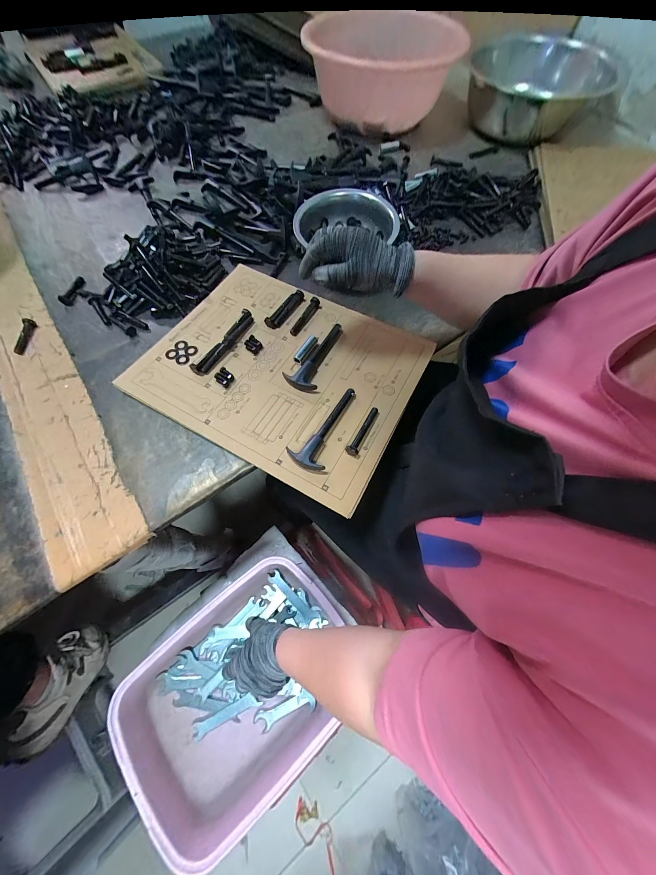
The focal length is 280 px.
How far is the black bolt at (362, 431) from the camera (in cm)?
37.5
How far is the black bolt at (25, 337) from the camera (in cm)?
43.9
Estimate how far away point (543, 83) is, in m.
0.638
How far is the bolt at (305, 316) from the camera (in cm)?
45.5
